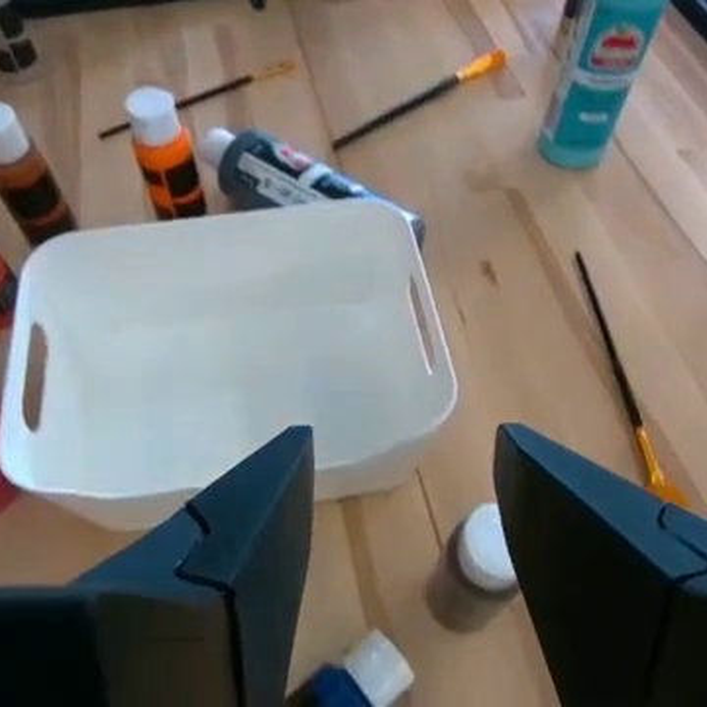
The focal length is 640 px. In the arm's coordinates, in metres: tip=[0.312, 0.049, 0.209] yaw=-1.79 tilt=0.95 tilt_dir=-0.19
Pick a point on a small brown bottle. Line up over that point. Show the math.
Small brown bottle: at (476, 560)
Where the gripper would land: (406, 655)
Gap right in the image ≈ 0.024 m
Gap up in the image ≈ 0.016 m
Image right, in the arm's axes = (cos(yaw), sin(yaw)) = (cos(-1.79), sin(-1.79)) = (-0.217, -0.976)
Image up, in the arm's axes = (-sin(yaw), cos(yaw)) = (0.976, -0.217)
Move = gap right × image right + gap up × image up = 0.024 × (-0.217, -0.976) + 0.016 × (0.976, -0.217) = (0.010, -0.027) m
New position = tip + move = (0.312, 0.049) + (0.010, -0.027) = (0.322, 0.022) m
Distance to move = √(0.010² + (-0.027)²) = 0.029 m
Lined up already (within 0.02 m)? 0.029 ≥ 0.02, so no
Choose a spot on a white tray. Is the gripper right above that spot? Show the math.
White tray: at (224, 354)
Where the gripper would land: (406, 655)
Gap right in the image ≈ -0.099 m
Gap up in the image ≈ 0.161 m
Image right, in the arm's axes = (cos(yaw), sin(yaw)) = (cos(-1.79), sin(-1.79)) = (-0.217, -0.976)
Image up, in the arm's axes = (-sin(yaw), cos(yaw)) = (0.976, -0.217)
Move = gap right × image right + gap up × image up = -0.099 × (-0.217, -0.976) + 0.161 × (0.976, -0.217) = (0.179, 0.062) m
New position = tip + move = (0.312, 0.049) + (0.179, 0.062) = (0.491, 0.111) m
Distance to move = √(0.179² + 0.062²) = 0.189 m
Lined up (within 0.02 m)? 0.189 ≥ 0.02, so no
